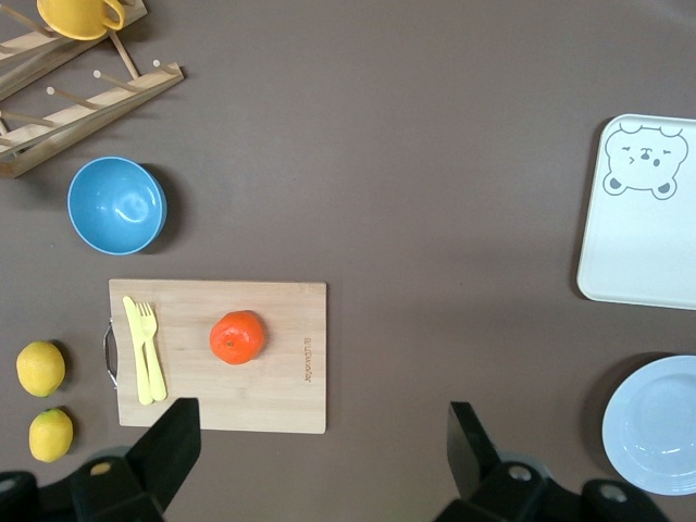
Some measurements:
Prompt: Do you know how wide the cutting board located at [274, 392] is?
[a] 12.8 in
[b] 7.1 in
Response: [a] 12.8 in

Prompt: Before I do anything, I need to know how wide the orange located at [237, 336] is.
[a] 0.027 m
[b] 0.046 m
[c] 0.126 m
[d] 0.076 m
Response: [d] 0.076 m

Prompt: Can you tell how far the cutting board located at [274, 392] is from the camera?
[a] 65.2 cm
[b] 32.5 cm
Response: [a] 65.2 cm

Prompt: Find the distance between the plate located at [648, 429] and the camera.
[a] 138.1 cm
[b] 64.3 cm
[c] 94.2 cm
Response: [b] 64.3 cm

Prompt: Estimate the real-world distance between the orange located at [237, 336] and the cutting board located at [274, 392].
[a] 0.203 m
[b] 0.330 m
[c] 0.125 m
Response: [c] 0.125 m

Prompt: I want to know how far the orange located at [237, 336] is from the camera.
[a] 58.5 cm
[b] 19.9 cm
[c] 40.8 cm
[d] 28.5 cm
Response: [a] 58.5 cm

